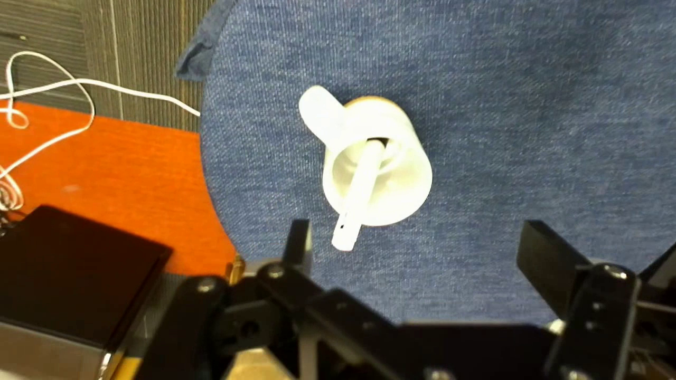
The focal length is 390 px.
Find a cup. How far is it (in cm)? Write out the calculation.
Location: (381, 121)
Edge pixels: (323, 170), (421, 146)
Size in pixels = sqrt((421 - 323)^2 + (170 - 146)^2) = 101 px
Physical size: about 8.0 cm
Distance from the camera = focal length * physical size / size in pixels = 390 * 8.0 / 101 = 30.9 cm
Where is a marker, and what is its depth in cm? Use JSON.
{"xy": [359, 192], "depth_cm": 32.4}
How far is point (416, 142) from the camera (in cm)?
30.9
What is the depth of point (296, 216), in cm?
47.6
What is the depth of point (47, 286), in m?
1.105
